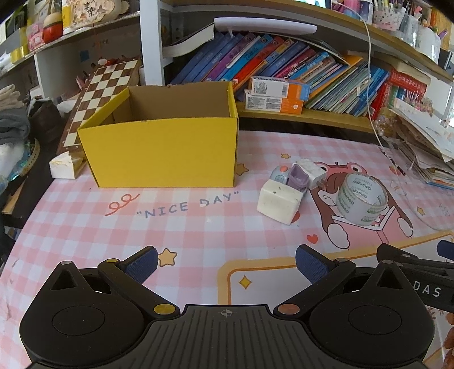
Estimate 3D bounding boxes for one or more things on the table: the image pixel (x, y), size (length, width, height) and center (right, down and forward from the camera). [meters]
1. white cube: [280, 202], [0.053, 0.030, 0.043], [0.070, 0.027, 0.282] m

